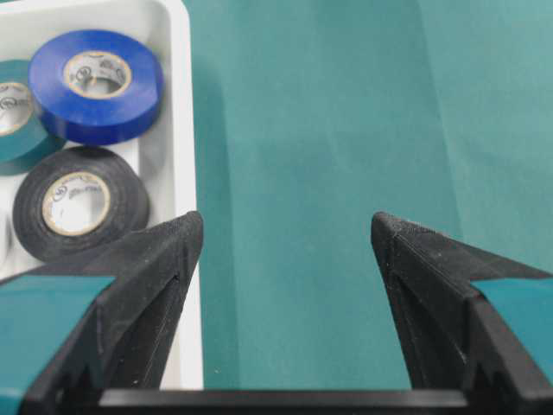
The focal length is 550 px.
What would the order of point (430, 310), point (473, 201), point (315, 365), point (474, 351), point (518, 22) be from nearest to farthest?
1. point (474, 351)
2. point (430, 310)
3. point (315, 365)
4. point (473, 201)
5. point (518, 22)

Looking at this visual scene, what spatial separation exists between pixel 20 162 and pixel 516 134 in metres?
0.287

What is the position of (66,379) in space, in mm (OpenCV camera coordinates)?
(-32, 28, 88)

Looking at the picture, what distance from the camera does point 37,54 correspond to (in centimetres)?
31.2

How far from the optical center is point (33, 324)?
0.297ft

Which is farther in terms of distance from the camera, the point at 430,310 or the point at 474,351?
the point at 430,310

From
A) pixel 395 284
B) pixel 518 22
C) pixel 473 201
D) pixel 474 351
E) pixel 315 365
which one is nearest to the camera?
pixel 474 351

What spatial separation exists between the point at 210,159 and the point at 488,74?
0.577ft

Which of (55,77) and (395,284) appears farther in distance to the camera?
(55,77)

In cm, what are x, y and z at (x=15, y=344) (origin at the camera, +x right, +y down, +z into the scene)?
(-4.2, 2.3, 9.0)

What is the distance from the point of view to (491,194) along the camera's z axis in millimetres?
305

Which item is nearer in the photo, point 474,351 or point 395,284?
point 474,351

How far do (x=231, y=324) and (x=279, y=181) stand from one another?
0.086m

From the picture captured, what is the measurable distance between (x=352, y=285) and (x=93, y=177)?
153 mm

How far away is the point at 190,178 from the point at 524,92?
0.205 metres

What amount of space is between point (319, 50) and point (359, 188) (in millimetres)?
98

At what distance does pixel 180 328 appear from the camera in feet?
0.815

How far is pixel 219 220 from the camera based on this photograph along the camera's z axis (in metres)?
0.313

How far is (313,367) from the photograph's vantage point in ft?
0.917

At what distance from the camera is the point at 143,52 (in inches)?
12.84

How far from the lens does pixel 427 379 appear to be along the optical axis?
12.3 centimetres

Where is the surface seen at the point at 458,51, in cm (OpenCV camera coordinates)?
(11.8, -9.5, 34.1)

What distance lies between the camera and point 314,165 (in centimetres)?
32.1
